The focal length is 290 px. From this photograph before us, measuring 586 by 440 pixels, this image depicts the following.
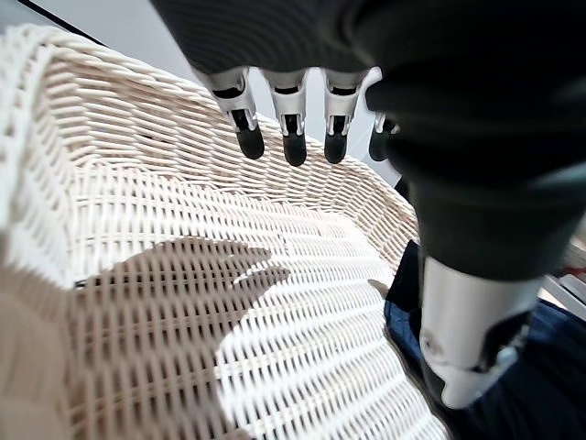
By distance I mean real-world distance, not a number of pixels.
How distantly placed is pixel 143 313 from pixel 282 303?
8.2cm

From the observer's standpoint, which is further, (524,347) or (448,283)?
(524,347)

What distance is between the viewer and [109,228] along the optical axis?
6.08 inches

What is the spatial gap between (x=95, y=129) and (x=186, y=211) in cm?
7.0

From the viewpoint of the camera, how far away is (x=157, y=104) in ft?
0.62

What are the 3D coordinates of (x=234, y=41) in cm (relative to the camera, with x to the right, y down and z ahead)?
(-1.6, -4.9, 7.2)

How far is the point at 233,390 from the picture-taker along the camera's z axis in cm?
13.2

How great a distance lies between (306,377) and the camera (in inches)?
6.28

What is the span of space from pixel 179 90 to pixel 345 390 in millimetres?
215

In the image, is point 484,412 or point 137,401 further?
point 484,412

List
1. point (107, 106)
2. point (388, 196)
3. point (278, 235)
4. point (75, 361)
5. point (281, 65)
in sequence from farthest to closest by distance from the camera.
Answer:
point (388, 196)
point (278, 235)
point (107, 106)
point (75, 361)
point (281, 65)

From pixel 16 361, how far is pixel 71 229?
85 millimetres

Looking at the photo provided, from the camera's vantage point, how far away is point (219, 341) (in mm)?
145

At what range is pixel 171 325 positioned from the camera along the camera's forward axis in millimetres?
137

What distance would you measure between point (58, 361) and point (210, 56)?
0.11m

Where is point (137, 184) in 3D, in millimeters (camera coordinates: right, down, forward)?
(-105, -34, 186)

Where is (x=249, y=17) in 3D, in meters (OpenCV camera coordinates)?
(-0.011, -0.049, 0.065)

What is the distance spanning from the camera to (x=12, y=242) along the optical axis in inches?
3.48

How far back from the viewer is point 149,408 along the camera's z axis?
110mm

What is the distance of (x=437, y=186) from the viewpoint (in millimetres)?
52

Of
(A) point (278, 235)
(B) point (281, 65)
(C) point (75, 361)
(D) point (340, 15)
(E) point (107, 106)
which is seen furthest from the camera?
(A) point (278, 235)

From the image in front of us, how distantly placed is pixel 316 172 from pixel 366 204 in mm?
88

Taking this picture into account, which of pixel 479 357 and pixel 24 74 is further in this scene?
pixel 24 74
